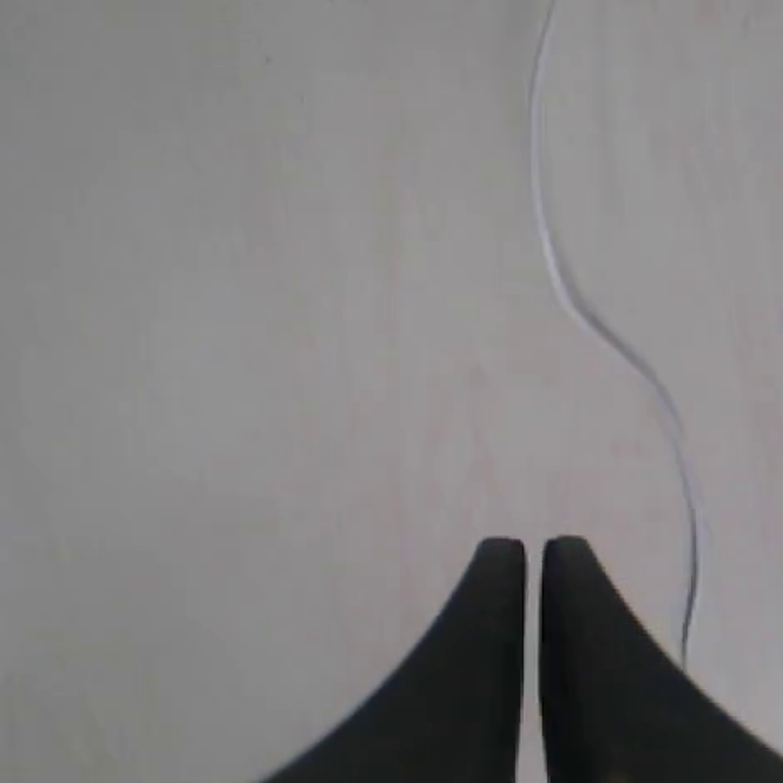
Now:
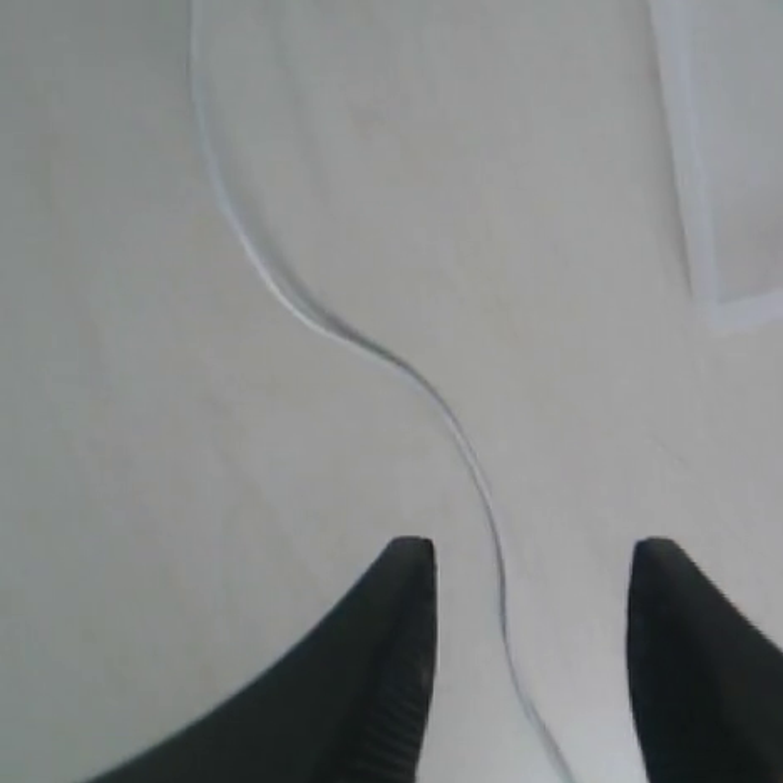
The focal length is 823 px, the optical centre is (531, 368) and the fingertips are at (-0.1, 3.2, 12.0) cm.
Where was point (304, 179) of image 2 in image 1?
[593, 187]
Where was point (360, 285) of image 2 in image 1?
[620, 287]
